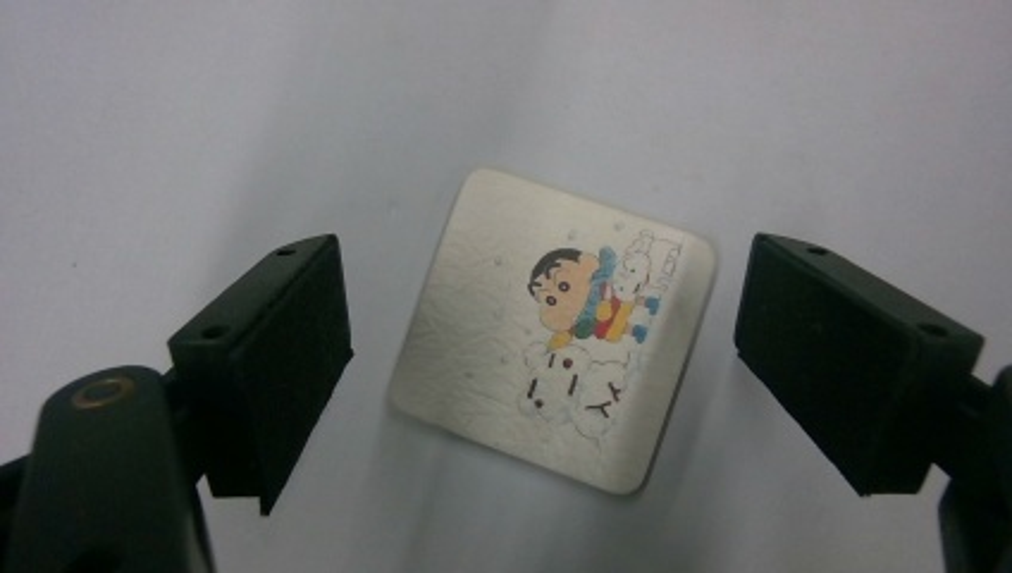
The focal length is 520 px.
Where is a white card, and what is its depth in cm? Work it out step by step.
Location: (564, 299)
Edge pixels: (425, 282), (681, 374)
Apparent span = sqrt((681 - 425)**2 + (374 - 282)**2) = 272 px
True span ~ 6.0 cm
Depth = focal length * true span / apparent span = 520 * 6.0 / 272 = 11.5 cm
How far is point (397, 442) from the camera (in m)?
0.12
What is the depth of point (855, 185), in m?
0.12
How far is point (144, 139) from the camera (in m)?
0.13
